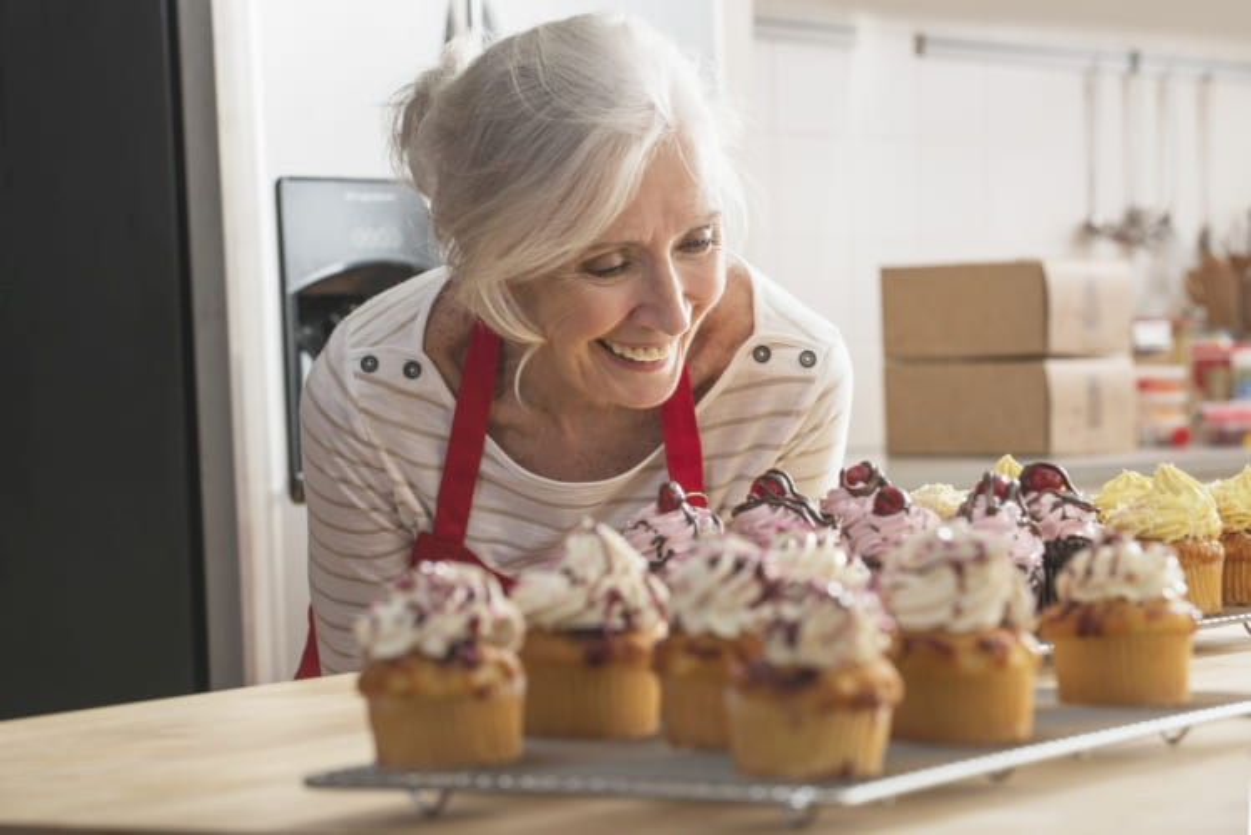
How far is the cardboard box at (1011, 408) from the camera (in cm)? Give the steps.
Edge pixels: (884, 409), (1137, 406)
Actual size ≈ 28.4 cm
Size in the image = √((1137 - 884)² + (409 - 406)²) = 253 px
Focal length ≈ 3340 px
Depth = focal length × actual size / size in the image = 3340 × 28.4 / 253 = 374.9 cm
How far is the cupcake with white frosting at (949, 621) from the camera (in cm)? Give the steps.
Edge pixels: (955, 523), (955, 744)
Actual size ≈ 10.5 cm
Size in the image = 744 - 523 = 221 px
Depth = focal length × actual size / size in the image = 3340 × 10.5 / 221 = 158.7 cm
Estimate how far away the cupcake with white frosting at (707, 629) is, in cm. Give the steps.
Edge pixels: (726, 534), (704, 749)
Actual size ≈ 10.2 cm
Size in the image = √((726 - 704)² + (749 - 534)²) = 216 px
Depth = focal length × actual size / size in the image = 3340 × 10.2 / 216 = 157.7 cm
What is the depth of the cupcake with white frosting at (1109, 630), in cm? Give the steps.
Edge pixels: (1119, 533), (1119, 706)
Actual size ≈ 8.7 cm
Size in the image = 706 - 533 = 173 px
Depth = focal length × actual size / size in the image = 3340 × 8.7 / 173 = 168.0 cm
